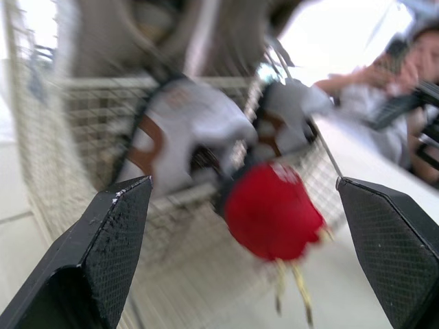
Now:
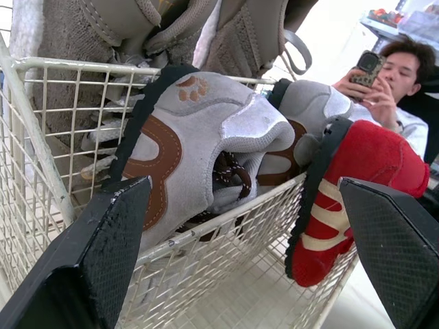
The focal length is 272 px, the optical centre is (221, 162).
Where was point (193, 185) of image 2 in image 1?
[175, 168]
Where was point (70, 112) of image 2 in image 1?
[91, 114]
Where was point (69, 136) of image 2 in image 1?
[91, 131]
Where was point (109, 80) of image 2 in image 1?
[117, 91]
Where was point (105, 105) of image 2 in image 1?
[116, 110]
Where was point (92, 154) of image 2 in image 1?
[111, 145]
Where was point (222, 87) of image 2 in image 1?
[199, 94]
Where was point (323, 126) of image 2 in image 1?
[301, 117]
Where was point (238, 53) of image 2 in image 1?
[226, 58]
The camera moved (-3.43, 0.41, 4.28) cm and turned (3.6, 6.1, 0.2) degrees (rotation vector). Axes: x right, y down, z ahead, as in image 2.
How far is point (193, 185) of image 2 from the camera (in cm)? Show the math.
Same point in image 1: (175, 168)
Lens distortion: small
With the camera's turn undone = (175, 168) rotated by (-3.6, -6.1, -0.2) degrees = (144, 186)
Shift in x = 144 - 193 = -49 px
Pixels from centre = 144 - 221 = -77 px
Depth = (focal length * move right - pixels from centre * move ahead) / shift = (272 * (-3.43) - (-77) * 4.28) / (-49) = (-932.96 - (-329.56)) / (-49) = -603.4 / (-49) = 12.3 cm
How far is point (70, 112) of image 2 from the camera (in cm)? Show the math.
Same point in image 1: (91, 114)
Lens distortion: small
With the camera's turn undone = (91, 114) rotated by (-3.6, -6.1, -0.2) degrees = (55, 130)
Shift in y = 130 - 112 = 18 px
Pixels from centre = 130 - 162 = -32 px
Depth = (focal length * move down - pixels from centre * move ahead) / shift = (272 * 0.41 - (-32) * 4.28) / 18 = (111.52 - (-136.96)) / 18 = 248.48 / 18 = 13.8 cm
